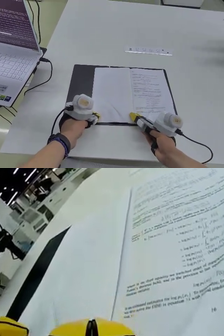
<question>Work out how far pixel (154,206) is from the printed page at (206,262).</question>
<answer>That's roughly 4.6 inches.</answer>
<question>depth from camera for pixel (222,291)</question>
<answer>3.1 inches from the camera.</answer>
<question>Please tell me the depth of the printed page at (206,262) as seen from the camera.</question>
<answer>Maybe 4.0 inches.</answer>
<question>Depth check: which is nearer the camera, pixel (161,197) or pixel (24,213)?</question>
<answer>Looks like pixel (161,197).</answer>
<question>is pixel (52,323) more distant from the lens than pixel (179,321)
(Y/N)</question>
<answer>Y</answer>
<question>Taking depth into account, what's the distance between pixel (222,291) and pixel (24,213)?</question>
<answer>136.4 inches or so.</answer>
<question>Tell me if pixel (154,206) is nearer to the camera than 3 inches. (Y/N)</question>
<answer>N</answer>
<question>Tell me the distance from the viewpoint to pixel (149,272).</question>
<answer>5.2 inches.</answer>
